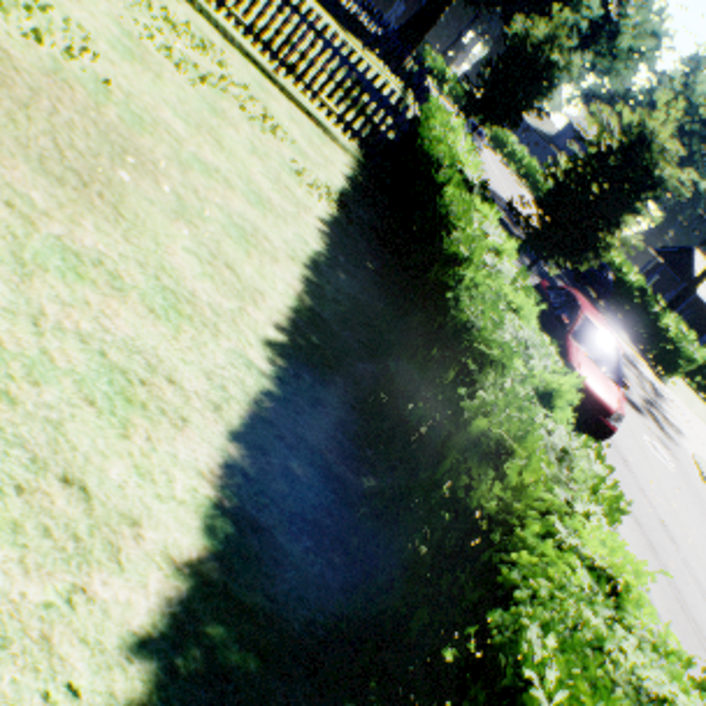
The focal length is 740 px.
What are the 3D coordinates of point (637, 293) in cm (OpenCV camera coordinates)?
(1694, -337, 4257)

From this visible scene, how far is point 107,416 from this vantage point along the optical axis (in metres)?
4.89

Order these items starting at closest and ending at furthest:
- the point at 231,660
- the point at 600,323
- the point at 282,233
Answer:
the point at 231,660, the point at 282,233, the point at 600,323

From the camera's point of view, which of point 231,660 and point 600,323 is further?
point 600,323

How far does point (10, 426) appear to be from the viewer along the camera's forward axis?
14.0 ft

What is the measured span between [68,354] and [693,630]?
9535 mm

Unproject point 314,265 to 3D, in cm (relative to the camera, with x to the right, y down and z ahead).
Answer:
(-44, -109, 991)

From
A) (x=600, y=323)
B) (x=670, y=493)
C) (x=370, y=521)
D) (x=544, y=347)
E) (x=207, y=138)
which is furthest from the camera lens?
(x=670, y=493)

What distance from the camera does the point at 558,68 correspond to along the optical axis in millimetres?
31697

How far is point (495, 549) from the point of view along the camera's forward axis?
156 inches

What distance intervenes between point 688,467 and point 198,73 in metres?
17.2

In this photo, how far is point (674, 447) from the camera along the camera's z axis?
72.5 feet

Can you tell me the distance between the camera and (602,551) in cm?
409

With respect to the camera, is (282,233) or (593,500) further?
(282,233)

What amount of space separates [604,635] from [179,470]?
2895mm

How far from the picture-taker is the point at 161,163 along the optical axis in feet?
28.5

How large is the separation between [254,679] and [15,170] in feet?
14.7

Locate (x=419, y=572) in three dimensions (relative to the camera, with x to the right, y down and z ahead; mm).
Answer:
(406, 1301, 4259)

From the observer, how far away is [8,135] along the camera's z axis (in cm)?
669

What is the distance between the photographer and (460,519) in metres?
4.45

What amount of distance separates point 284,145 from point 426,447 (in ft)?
30.2

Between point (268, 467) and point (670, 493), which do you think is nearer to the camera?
point (268, 467)

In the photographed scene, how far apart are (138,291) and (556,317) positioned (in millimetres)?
9798
